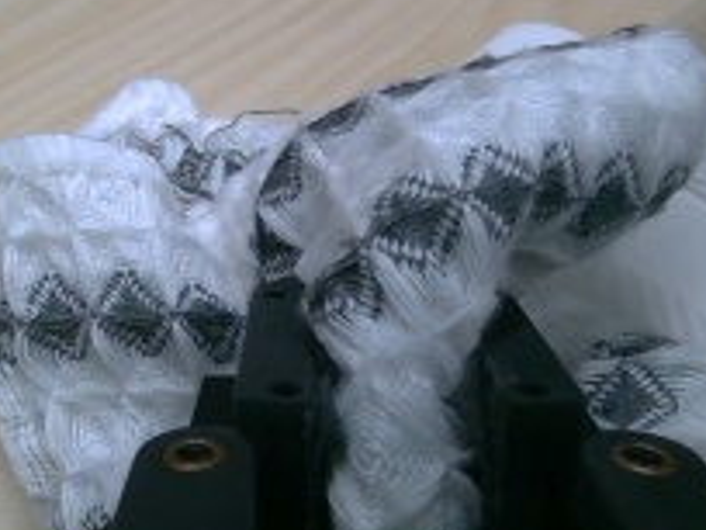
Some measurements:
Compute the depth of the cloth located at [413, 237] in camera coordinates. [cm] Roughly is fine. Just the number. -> 8
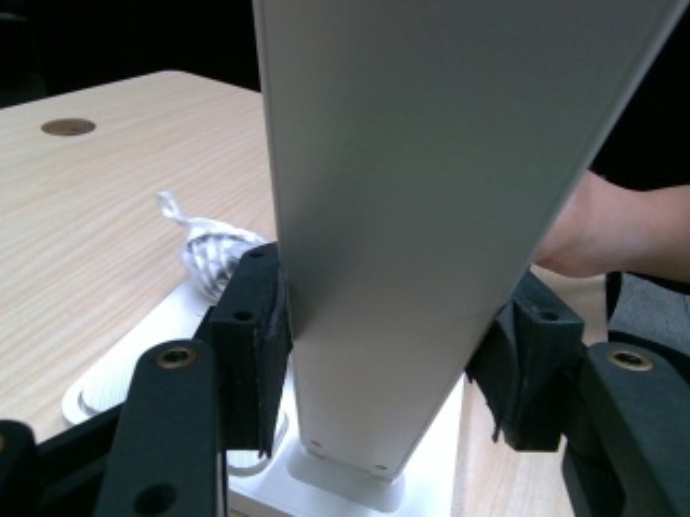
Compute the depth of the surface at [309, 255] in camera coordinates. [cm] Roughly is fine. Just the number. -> 8
